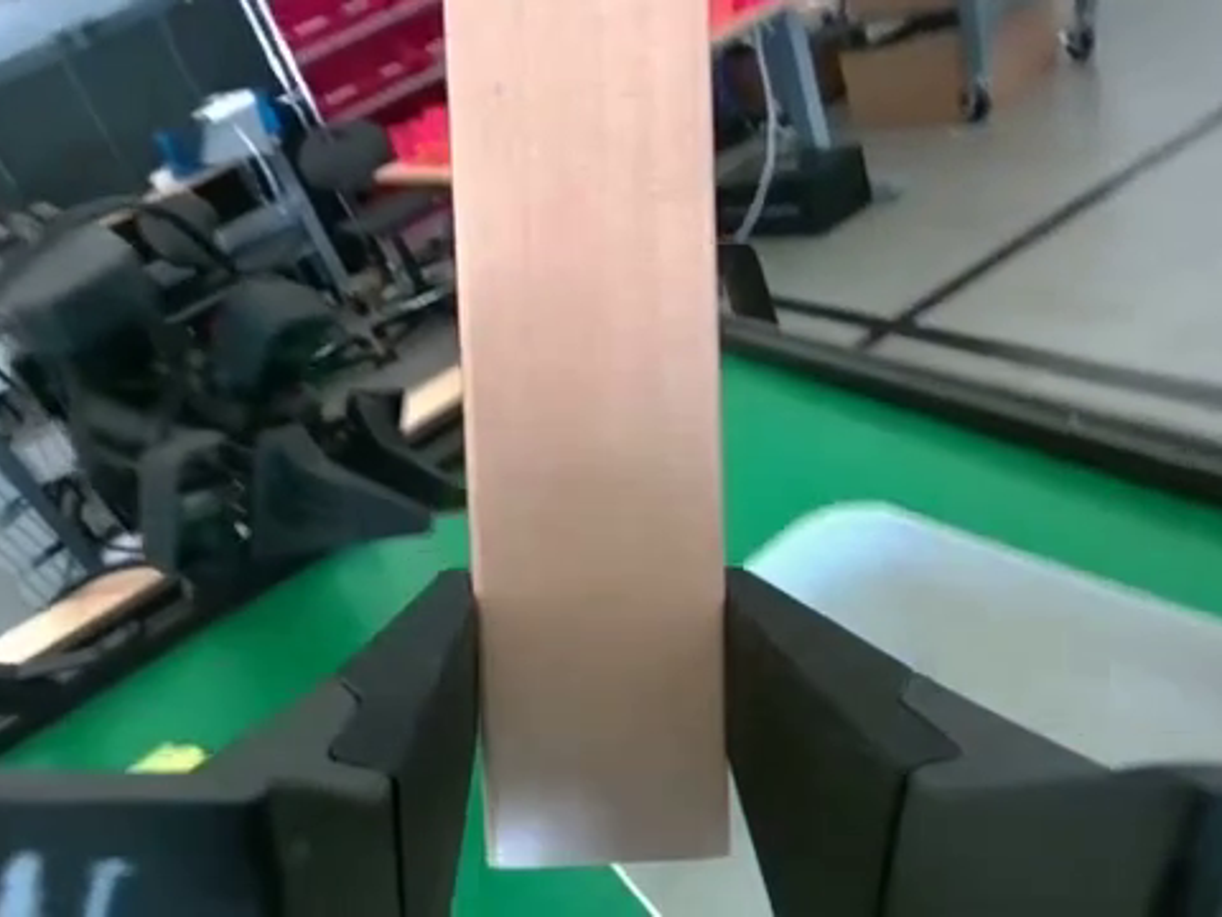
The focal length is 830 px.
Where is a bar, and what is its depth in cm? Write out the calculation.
Position in the image: (599, 767)
Endpoints: (466, 435), (718, 427)
Size in the image = √((718 − 466)² + (435 − 427)²) = 252 px
Real size ≈ 2.8 cm
Depth = focal length × real size ÷ size in the image = 830 × 2.8 ÷ 252 = 9.2 cm
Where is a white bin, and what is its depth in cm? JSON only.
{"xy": [1009, 612], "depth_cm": 24.6}
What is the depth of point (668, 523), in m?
0.093
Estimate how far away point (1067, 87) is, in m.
2.992
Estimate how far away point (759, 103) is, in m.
3.566
